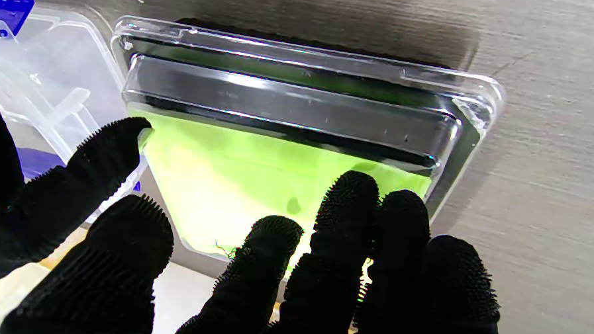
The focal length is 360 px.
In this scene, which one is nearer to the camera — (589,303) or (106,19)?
(106,19)

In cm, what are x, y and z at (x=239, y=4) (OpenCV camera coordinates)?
(-2.6, -7.1, 15.9)

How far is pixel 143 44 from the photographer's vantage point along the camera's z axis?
13.8 centimetres

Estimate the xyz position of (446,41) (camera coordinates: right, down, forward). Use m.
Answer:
(0.057, -0.048, 0.143)

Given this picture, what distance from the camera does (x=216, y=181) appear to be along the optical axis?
0.547 feet

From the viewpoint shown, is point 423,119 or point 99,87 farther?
point 99,87

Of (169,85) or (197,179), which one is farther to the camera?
(197,179)

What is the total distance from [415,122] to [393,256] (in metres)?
0.045

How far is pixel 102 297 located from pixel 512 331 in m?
0.317

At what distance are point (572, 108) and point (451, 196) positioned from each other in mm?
73

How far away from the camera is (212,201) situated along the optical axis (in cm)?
18.1

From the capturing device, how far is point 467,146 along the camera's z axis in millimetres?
132

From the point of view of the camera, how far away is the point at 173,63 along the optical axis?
0.137 metres

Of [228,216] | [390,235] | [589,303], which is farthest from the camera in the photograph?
[589,303]

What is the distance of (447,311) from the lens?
0.100 m

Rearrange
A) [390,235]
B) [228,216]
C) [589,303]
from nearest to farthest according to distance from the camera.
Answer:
1. [390,235]
2. [228,216]
3. [589,303]

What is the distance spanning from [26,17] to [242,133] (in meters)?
0.132

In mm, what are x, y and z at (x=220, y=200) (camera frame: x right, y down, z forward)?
(-38, 17, 178)

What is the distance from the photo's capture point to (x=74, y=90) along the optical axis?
18.0 centimetres

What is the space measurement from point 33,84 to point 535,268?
29.1 cm

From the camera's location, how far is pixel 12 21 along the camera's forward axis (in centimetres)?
16.0

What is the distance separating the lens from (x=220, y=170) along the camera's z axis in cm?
16.0

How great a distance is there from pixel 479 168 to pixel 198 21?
15.4cm
